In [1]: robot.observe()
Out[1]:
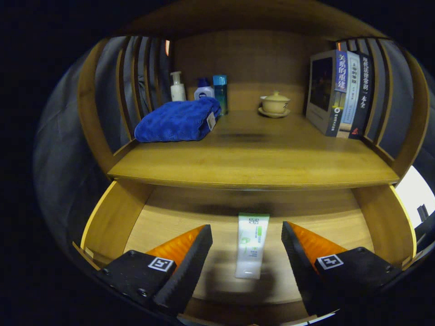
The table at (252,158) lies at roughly 21.6 cm from the camera.
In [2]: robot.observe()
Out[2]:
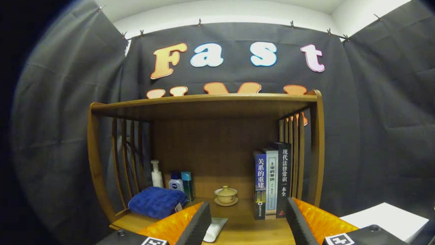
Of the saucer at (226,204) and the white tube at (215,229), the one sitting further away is the saucer.
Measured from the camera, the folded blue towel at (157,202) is 47.3 cm away.
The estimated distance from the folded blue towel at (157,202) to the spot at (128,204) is 10.9 cm.
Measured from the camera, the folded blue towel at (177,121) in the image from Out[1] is 27.4 cm away.
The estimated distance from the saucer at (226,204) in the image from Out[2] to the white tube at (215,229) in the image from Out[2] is 19.3 cm.
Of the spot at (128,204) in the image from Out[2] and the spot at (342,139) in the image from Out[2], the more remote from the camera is the spot at (342,139) in the image from Out[2].
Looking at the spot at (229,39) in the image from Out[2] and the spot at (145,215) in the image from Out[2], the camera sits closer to the spot at (145,215) in the image from Out[2].
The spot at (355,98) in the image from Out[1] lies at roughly 17.8 cm from the camera.
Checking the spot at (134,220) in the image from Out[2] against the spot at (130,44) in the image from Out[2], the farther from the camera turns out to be the spot at (130,44) in the image from Out[2].
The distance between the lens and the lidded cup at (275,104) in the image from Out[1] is 34.0 cm.
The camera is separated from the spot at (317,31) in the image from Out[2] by 98.6 cm.
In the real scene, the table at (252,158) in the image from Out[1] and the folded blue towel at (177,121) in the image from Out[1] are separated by 16.8 cm, point to point.
